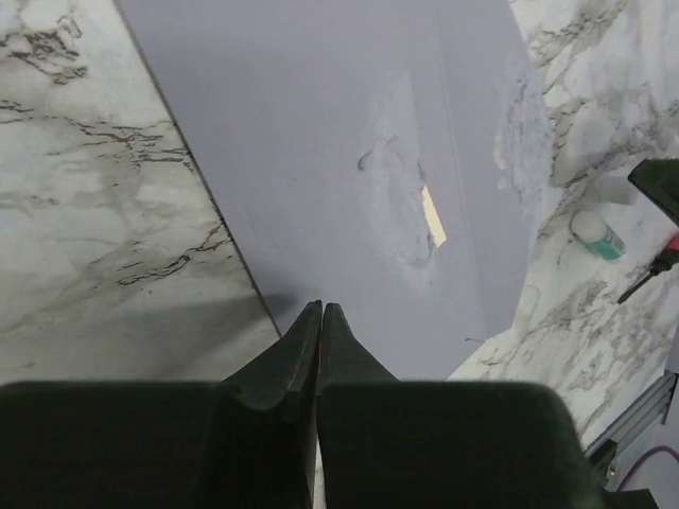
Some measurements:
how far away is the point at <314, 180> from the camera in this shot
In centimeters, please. 15.1
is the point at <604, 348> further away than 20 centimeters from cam yes
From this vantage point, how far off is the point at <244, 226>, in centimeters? 13.9
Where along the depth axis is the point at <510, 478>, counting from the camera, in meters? 0.030
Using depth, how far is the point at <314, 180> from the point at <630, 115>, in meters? 0.282
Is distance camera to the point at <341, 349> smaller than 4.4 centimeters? no
